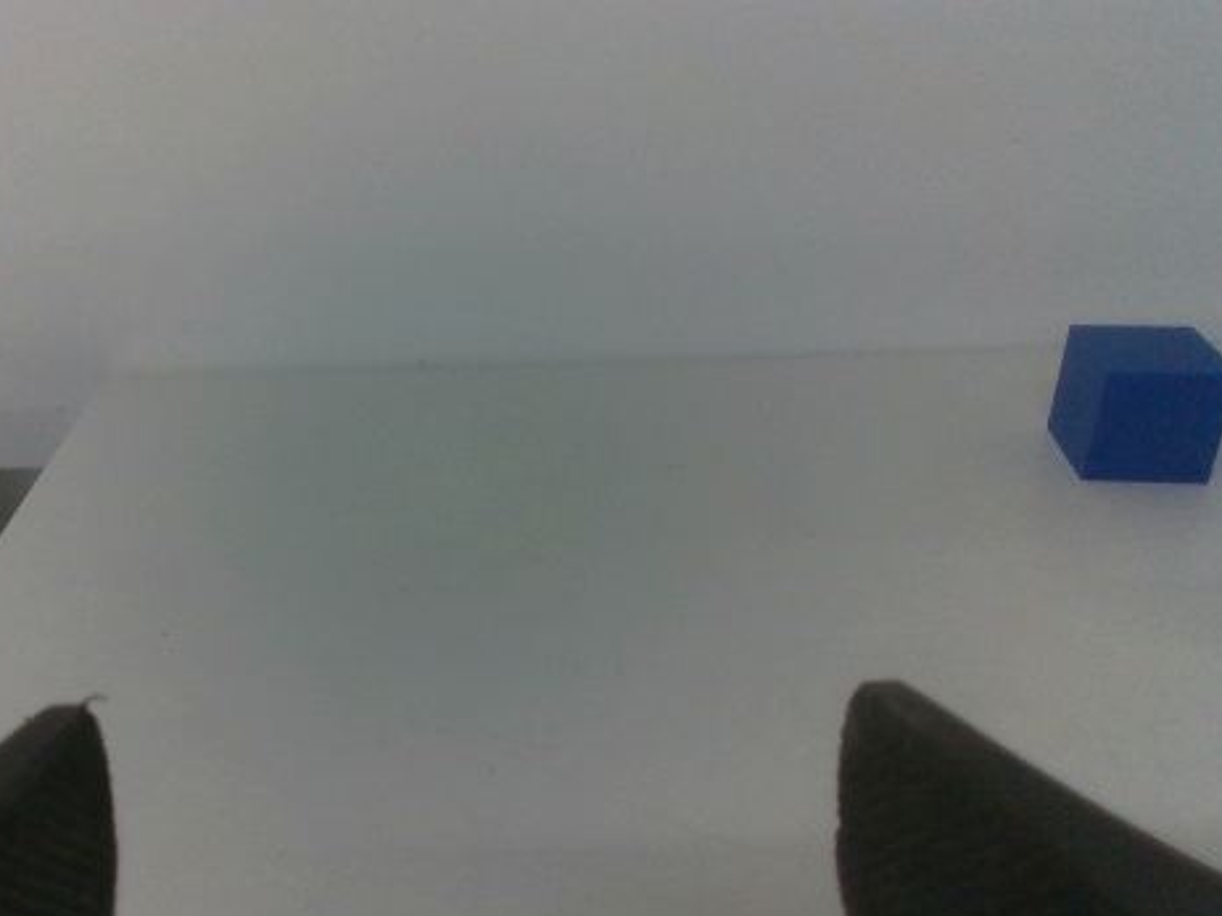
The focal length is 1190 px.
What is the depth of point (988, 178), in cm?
58.1
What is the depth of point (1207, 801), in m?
0.341
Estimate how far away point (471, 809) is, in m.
0.354
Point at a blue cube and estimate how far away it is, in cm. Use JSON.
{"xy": [1141, 399], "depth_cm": 47.7}
